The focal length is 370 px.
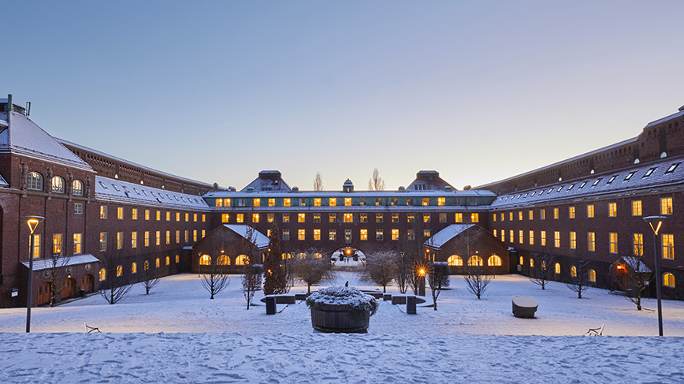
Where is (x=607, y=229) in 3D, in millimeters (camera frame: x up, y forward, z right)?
(-3258, 31719, 22838)

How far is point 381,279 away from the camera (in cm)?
3494

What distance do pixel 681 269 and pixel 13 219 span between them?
4535 cm

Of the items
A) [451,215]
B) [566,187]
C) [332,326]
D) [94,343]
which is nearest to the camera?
[94,343]

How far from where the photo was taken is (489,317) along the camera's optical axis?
1841 centimetres

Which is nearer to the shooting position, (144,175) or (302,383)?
(302,383)

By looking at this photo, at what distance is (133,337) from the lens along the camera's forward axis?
10.3 meters

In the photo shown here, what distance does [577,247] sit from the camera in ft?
117

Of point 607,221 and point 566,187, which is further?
point 566,187

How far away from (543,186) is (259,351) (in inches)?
1795

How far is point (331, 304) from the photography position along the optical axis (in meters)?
12.7

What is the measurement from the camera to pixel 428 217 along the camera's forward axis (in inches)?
2169

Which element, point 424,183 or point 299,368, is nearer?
point 299,368

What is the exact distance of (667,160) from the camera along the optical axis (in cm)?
2784

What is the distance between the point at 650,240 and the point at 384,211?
32.6m

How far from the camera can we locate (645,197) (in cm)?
2778

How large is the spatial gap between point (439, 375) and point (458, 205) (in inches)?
1987

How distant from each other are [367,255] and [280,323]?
32.2 m

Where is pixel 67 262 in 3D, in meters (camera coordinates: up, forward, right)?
(-5.28, 27.75, -20.69)

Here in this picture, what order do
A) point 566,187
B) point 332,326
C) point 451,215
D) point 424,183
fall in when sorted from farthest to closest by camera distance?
point 424,183
point 451,215
point 566,187
point 332,326

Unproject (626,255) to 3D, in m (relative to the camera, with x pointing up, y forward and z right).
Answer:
(-4.98, 29.08, 22.49)

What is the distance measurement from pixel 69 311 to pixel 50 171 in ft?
45.0

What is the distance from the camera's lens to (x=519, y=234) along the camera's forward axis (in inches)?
1845
